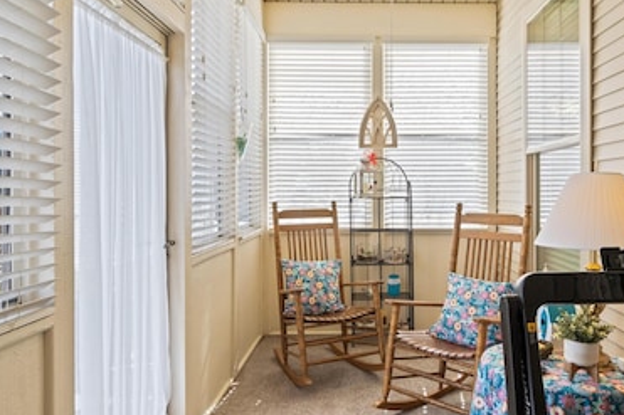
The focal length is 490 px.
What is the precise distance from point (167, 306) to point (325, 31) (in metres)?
3.00

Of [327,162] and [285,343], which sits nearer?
[285,343]

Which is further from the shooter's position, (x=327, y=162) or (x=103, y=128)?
(x=327, y=162)

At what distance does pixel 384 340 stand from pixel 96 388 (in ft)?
7.25

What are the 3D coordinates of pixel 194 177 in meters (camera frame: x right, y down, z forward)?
(-0.61, -0.16, 2.75)

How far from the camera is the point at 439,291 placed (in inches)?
173

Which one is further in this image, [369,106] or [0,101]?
[369,106]

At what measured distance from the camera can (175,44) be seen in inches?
99.4

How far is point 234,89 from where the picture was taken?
3.53m

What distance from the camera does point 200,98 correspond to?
2853 mm

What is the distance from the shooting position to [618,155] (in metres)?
2.13

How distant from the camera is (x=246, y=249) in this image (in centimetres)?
394

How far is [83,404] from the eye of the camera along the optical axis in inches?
66.9

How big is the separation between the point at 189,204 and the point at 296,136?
2152 millimetres

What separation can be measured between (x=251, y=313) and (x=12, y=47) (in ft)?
10.2

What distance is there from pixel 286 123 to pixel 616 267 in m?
3.61

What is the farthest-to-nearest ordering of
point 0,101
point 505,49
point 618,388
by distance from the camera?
point 505,49 → point 618,388 → point 0,101

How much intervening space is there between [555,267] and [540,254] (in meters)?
0.28

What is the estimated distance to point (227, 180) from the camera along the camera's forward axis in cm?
341

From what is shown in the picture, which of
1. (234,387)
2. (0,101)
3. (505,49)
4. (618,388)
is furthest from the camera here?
(505,49)

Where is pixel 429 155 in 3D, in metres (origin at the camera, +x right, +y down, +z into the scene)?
(1.10, -0.48, 4.45)

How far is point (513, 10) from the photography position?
3779mm

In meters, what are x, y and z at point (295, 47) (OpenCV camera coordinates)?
(-0.13, -1.45, 4.56)
